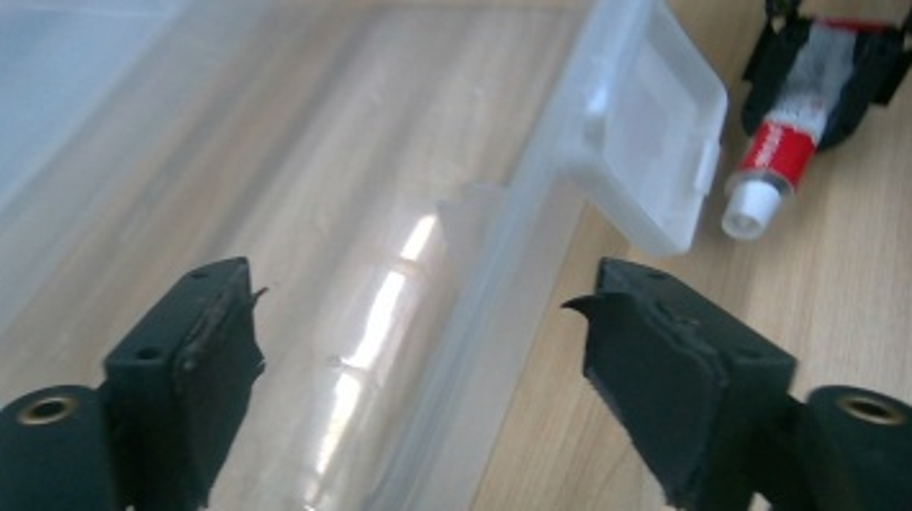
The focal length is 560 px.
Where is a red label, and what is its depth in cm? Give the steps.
Pixel: (782, 147)
Edge pixels: (754, 142), (804, 167)
Size in pixels = sqrt((804 - 754)^2 + (167 - 142)^2) = 56 px
Physical size: about 1.9 cm
Depth = focal length * physical size / size in pixels = 560 * 1.9 / 56 = 19.0 cm
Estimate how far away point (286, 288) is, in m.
0.249
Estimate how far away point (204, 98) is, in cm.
33.5
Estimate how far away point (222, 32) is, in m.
0.370
